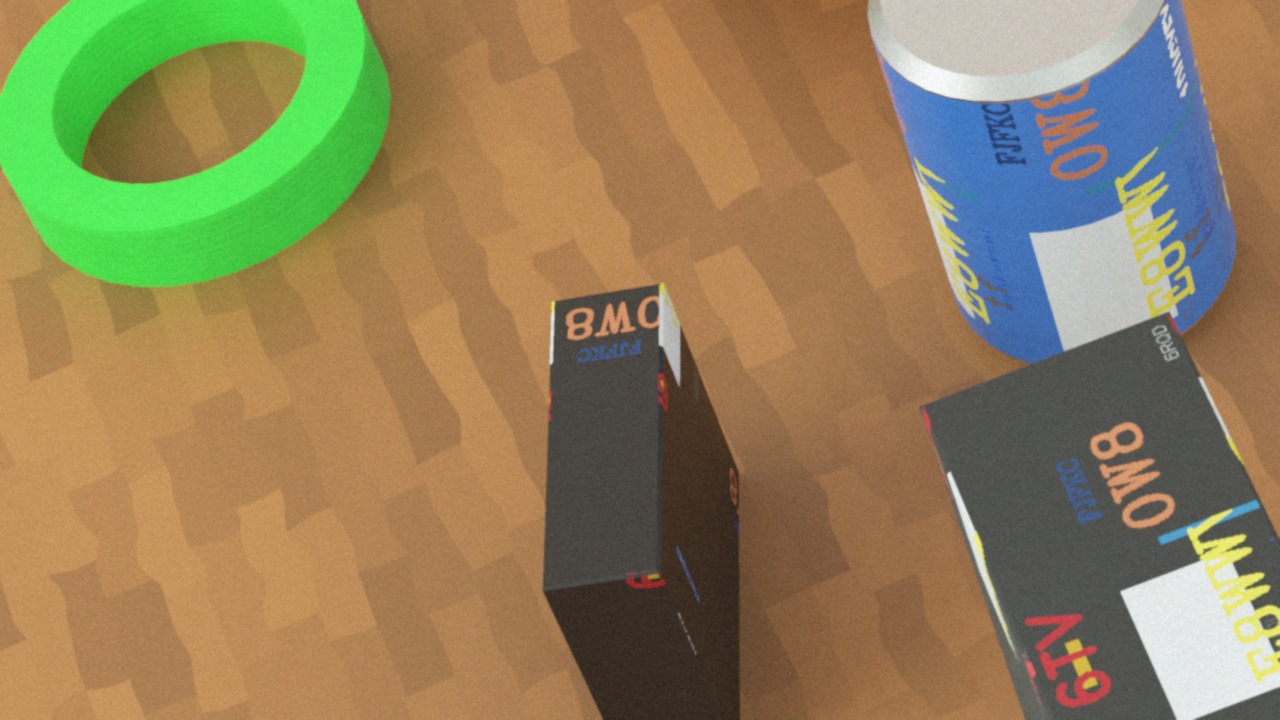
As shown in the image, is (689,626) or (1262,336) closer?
(689,626)

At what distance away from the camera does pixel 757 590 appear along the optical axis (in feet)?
3.476

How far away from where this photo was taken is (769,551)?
1.066 m

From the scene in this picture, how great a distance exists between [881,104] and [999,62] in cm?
15.6

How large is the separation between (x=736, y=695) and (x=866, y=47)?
0.716 feet

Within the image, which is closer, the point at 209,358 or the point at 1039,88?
the point at 1039,88

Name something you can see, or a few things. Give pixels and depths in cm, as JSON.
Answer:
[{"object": "can", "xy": [1060, 163], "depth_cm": 101.3}, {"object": "box", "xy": [640, 513], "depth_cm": 98.3}]

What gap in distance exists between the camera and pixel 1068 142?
100.7cm

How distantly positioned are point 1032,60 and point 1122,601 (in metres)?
0.250

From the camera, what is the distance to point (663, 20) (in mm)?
1196

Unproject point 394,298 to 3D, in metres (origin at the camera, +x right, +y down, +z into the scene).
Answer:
(-0.067, -0.017, 1.155)

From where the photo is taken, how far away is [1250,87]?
3.683 feet

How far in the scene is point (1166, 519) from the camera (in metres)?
0.784

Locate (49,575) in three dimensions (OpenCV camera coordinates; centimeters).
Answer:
(-15.7, 5.7, 112.4)

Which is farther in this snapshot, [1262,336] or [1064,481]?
[1262,336]

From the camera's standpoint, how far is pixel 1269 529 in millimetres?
776

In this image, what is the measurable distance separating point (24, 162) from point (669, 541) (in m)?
0.290

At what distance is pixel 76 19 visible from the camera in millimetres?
1225
